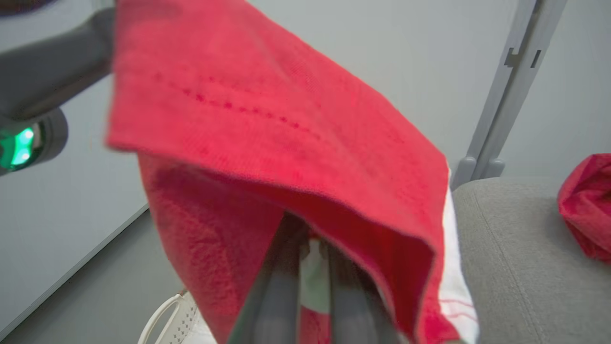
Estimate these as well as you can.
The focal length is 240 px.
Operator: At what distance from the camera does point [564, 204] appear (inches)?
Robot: 9.5in
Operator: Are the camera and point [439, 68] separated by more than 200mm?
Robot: Yes
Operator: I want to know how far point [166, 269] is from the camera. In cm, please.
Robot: 64.3cm
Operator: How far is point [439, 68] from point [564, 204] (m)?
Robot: 0.394m
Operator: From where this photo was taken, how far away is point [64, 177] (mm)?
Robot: 520mm
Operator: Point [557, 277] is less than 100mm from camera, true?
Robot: No
